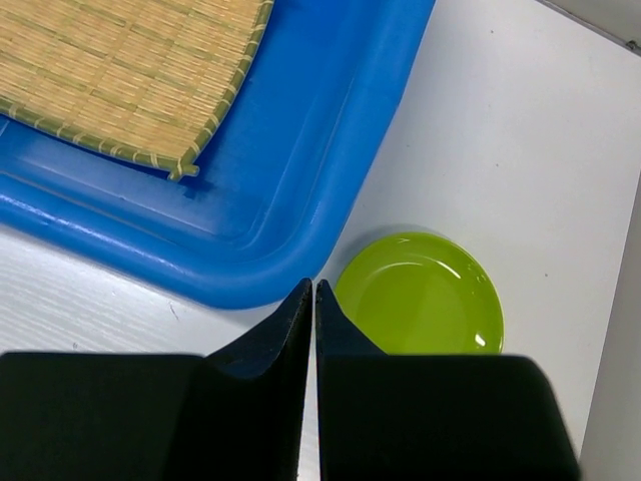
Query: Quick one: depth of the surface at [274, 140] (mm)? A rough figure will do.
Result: Roughly 343 mm.
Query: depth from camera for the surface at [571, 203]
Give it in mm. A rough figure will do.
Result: Roughly 385 mm.
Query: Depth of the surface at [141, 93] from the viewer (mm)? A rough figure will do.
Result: Roughly 323 mm.
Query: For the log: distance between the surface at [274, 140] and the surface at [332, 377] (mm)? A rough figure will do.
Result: Roughly 328 mm.
